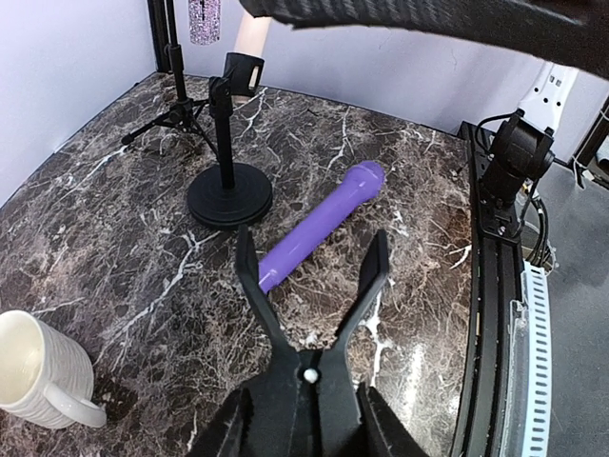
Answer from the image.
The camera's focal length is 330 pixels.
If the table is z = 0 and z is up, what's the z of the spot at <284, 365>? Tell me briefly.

Relative to the table, the height of the spot at <284, 365> is 215 millimeters.

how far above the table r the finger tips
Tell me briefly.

The tool tip's height over the table is 203 millimeters.

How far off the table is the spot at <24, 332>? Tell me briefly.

Relative to the table, the height of the spot at <24, 332> is 62 millimeters.

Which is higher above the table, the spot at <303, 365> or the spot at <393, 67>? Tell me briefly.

The one that's higher is the spot at <303, 365>.

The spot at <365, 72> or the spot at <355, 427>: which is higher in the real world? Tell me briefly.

The one that's higher is the spot at <355, 427>.

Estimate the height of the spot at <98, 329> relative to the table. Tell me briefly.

The spot at <98, 329> is 0 millimeters above the table.

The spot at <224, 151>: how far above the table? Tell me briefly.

Relative to the table, the height of the spot at <224, 151> is 80 millimeters.

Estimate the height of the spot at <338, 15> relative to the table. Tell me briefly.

Relative to the table, the height of the spot at <338, 15> is 296 millimeters.

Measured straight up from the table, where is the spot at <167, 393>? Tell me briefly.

The spot at <167, 393> is 0 millimeters above the table.

